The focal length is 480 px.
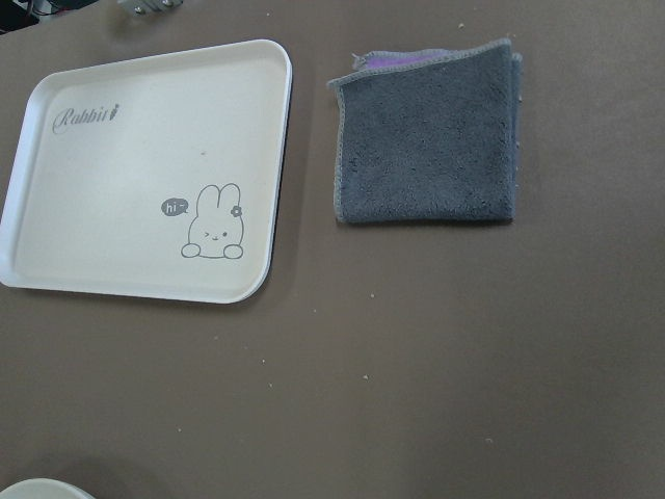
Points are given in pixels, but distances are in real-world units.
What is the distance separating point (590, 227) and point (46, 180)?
48.5 centimetres

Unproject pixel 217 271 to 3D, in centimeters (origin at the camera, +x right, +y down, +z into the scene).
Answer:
(-9.2, 1.9, 38.4)

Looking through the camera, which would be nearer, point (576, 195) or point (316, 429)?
point (576, 195)

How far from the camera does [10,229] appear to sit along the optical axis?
47.9cm

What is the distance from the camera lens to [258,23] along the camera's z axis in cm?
41.9

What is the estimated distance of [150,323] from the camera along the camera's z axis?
0.401 m

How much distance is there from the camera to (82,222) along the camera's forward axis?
0.449 metres

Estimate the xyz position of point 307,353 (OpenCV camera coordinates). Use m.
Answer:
(-0.018, 0.076, 0.345)

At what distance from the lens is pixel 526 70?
32.7 centimetres

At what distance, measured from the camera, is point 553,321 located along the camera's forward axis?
0.956 ft

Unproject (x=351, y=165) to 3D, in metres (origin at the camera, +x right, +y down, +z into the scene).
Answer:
(0.014, -0.060, 0.348)

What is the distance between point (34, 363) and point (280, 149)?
0.992 ft

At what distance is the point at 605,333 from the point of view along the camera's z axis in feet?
0.919

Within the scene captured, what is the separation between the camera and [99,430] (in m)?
0.398

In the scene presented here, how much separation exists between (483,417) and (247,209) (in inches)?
9.01

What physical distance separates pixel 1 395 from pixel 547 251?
0.487m

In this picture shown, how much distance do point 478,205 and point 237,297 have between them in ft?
0.611

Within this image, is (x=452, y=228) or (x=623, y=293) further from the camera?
(x=452, y=228)

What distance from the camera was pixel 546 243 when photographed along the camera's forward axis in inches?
11.85

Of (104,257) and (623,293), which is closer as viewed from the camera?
(623,293)

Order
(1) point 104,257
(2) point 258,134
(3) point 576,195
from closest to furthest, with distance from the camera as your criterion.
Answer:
(3) point 576,195 < (2) point 258,134 < (1) point 104,257

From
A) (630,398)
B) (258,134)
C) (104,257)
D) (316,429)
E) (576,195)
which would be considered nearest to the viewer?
(630,398)

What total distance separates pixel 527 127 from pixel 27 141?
47.8cm
